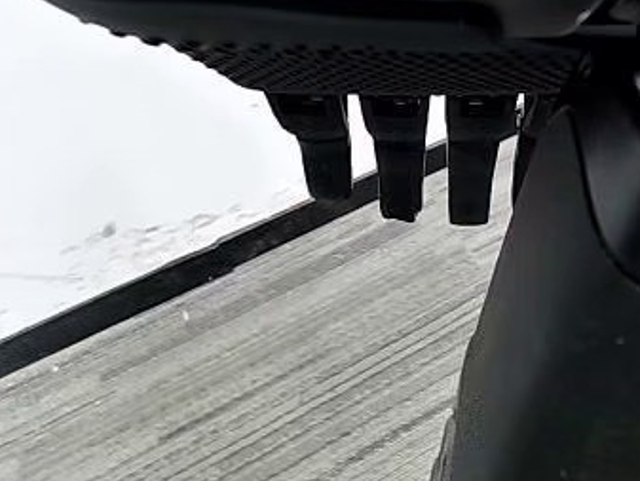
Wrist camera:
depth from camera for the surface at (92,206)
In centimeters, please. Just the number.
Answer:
70.7
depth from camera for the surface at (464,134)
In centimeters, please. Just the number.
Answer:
14.2
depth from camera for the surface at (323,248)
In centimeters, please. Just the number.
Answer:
78.2
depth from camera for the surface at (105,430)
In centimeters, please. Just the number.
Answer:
70.8
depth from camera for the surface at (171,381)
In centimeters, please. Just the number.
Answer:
72.2
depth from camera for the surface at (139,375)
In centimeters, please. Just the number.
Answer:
74.1
